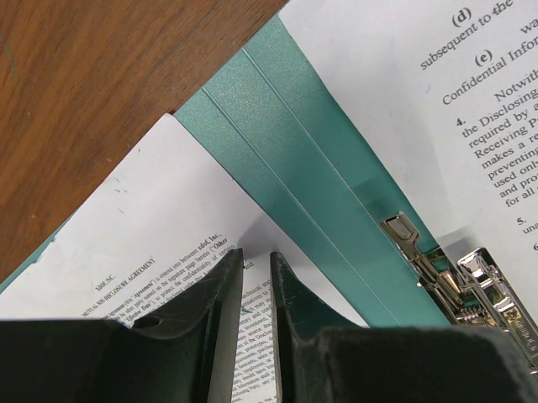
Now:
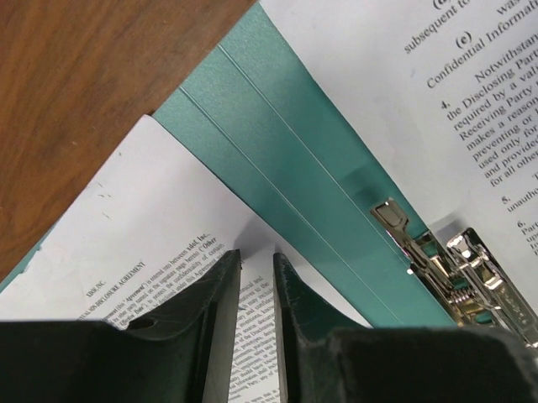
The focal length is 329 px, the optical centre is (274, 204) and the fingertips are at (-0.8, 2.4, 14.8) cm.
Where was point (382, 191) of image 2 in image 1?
[393, 204]
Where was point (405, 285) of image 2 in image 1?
[413, 297]
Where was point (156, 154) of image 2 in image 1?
[174, 153]
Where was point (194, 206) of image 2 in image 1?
[207, 206]
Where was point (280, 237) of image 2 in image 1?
[289, 239]
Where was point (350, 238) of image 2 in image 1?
[360, 248]
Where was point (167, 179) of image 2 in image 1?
[183, 177]
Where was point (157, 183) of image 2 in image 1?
[173, 181]
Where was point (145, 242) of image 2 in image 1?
[157, 239]
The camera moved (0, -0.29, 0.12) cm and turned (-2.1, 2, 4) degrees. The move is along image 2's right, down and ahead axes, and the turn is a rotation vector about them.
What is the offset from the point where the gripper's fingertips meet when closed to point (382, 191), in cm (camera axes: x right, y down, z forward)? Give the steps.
Match in image 1: (393, 204)
Lens distortion: small
Corrected for the turn = (393, 204) rotated by (2.1, -2, -4) degrees = (380, 184)
Shift in y = 184 − 191 = -7 px, too small to triangulate
Depth by eye ≈ 12.0 cm
Right of the camera = (x − centre x) × depth / focal length = (382 − 274) × 12.0 / 329 = 3.9 cm
Down from the camera = (y − centre y) × depth / focal length = (191 − 204) × 12.0 / 329 = -0.5 cm
Offset = (right, down, depth) − fingertips = (3.9, -0.5, 12.0) − (-0.8, 2.4, 14.8) = (4.7, -2.9, -2.8) cm
Between the fingers? no
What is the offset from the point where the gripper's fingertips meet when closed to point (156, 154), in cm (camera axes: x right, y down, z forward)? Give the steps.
Match in image 1: (174, 153)
Lens distortion: small
Corrected for the turn = (174, 153) rotated by (2.1, -2, -4) degrees = (157, 148)
Shift in y = 148 − 154 = -6 px, too small to triangulate
Depth by eye ≈ 12.9 cm
Right of the camera = (x − centre x) × depth / focal length = (156 − 274) × 12.9 / 329 = -4.6 cm
Down from the camera = (y − centre y) × depth / focal length = (154 − 204) × 12.9 / 329 = -2.0 cm
Offset = (right, down, depth) − fingertips = (-4.6, -2.0, 12.9) − (-0.8, 2.4, 14.8) = (-3.8, -4.4, -1.9) cm
Between the fingers? no
